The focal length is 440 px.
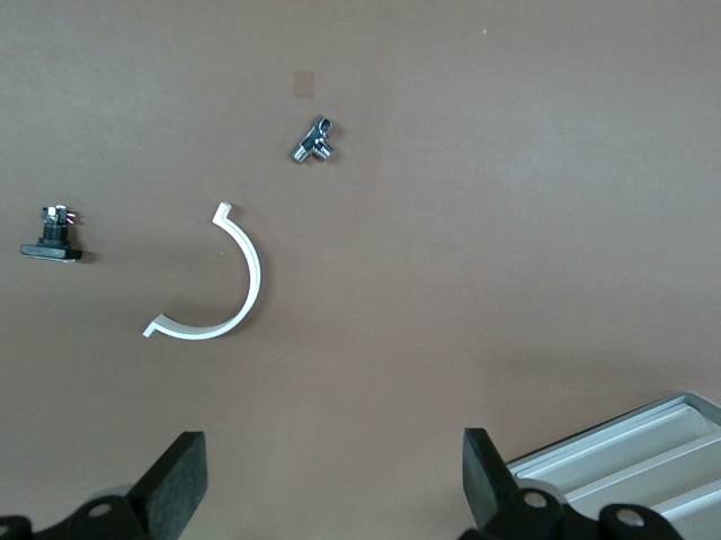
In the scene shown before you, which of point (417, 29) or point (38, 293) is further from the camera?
point (38, 293)

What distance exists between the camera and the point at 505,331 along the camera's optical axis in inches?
22.40

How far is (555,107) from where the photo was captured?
51.4 cm

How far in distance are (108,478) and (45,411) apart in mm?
125

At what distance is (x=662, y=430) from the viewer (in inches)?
22.32

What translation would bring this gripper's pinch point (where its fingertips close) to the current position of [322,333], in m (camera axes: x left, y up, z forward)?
(0.043, -0.013, 0.399)

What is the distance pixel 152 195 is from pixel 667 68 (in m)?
0.628

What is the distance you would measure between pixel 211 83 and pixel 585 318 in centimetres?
54.6

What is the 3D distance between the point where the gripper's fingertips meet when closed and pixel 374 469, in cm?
48.9

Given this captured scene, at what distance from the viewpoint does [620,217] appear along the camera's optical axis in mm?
542

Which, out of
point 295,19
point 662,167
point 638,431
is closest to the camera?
point 295,19

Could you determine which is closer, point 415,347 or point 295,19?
point 295,19

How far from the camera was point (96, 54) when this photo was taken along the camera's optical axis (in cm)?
48.9

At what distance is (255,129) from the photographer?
51.0 centimetres

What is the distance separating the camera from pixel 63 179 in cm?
51.5

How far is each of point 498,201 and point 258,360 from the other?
1.196ft

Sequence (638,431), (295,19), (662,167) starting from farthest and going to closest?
1. (638,431)
2. (662,167)
3. (295,19)

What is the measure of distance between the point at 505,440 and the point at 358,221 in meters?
0.364

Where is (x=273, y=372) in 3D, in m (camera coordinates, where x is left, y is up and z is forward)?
(0.119, -0.129, 0.572)

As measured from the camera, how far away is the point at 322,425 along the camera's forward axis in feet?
1.934

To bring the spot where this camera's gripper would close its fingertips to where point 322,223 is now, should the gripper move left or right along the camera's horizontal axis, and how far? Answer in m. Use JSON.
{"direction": "left", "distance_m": 0.040}

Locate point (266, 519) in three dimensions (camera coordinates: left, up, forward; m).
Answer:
(0.139, -0.348, 0.617)

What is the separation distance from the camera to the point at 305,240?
53.8 centimetres

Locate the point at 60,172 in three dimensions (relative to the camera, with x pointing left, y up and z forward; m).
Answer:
(0.361, 0.122, 0.514)

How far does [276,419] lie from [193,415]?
0.364 ft

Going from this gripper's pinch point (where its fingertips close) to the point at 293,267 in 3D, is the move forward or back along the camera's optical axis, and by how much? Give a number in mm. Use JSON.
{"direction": "forward", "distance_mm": 380}

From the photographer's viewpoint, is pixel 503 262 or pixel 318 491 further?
pixel 318 491
